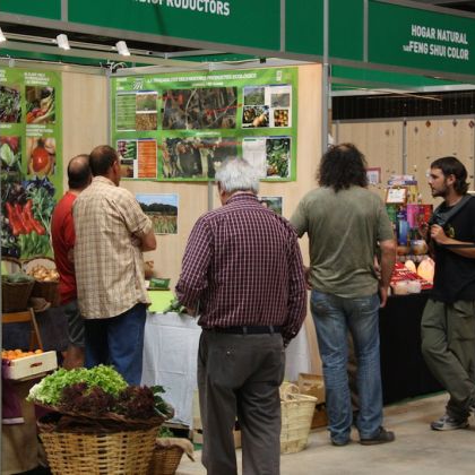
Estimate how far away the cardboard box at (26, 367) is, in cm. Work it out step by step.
Edge pixels: (2, 365), (58, 365)
Actual size ≈ 27.2 cm
Size in the image = 58 − 2 = 56 px
Focal length ≈ 1150 px
Distance from the camera = focal length × actual size / size in the image = 1150 × 27.2 / 56 = 558.6 cm
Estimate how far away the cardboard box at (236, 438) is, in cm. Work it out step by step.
Edge pixels: (192, 439), (241, 439)
Actual size ≈ 27.7 cm
Size in the image = 241 − 192 = 49 px
Distance from the camera = focal length × actual size / size in the image = 1150 × 27.7 / 49 = 650.1 cm
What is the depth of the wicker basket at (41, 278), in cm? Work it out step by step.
Edge pixels: (39, 257), (39, 306)
Actual size ≈ 26.0 cm
Size in the image = 306 − 257 = 49 px
Distance from the camera = focal length × actual size / size in the image = 1150 × 26.0 / 49 = 610.2 cm
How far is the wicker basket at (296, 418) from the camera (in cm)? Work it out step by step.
Edge pixels: (291, 382), (292, 453)
Actual size ≈ 38.5 cm
Size in the image = √((292 − 291)² + (453 − 382)²) = 71 px
Distance from the camera = focal length × actual size / size in the image = 1150 × 38.5 / 71 = 623.6 cm
